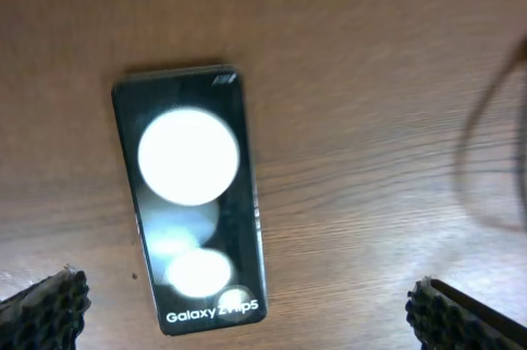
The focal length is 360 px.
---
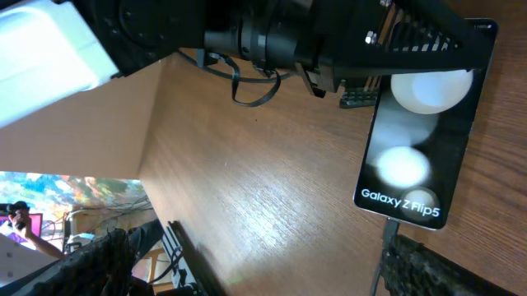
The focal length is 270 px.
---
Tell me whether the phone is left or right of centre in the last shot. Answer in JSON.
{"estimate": "right"}

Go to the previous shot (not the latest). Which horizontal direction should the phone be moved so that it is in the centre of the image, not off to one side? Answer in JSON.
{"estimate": "right"}

